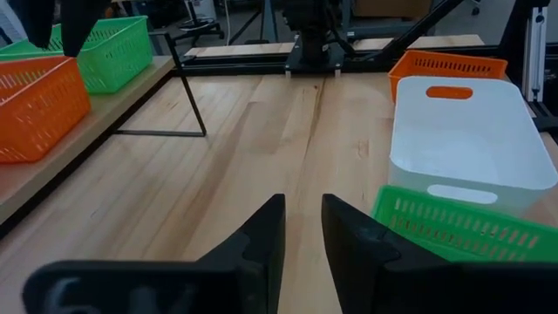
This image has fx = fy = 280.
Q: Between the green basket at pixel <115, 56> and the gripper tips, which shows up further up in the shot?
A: The green basket at pixel <115, 56> is further up in the shot.
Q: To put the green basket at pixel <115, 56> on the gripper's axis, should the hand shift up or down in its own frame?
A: In the gripper's own frame, pointing straight at the green basket at pixel <115, 56> requires the gripper to move up.
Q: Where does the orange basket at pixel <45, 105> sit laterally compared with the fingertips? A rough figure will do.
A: The TCP must translate sideways to align with the orange basket at pixel <45, 105>, by 22 cm to the left.
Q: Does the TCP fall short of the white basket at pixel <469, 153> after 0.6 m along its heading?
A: No.
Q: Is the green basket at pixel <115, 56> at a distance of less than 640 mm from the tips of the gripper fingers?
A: Yes.
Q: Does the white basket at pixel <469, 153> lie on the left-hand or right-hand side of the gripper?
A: To center on the white basket at pixel <469, 153>, the arm must translate right.
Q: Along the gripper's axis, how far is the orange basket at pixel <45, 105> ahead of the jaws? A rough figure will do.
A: The gripper's remaining advance to be level with the orange basket at pixel <45, 105> is 15 cm.
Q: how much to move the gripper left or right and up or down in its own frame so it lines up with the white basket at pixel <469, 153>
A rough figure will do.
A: Aligning the claw with the white basket at pixel <469, 153> in the gripper frame takes 25 cm to the right and 7 cm down.
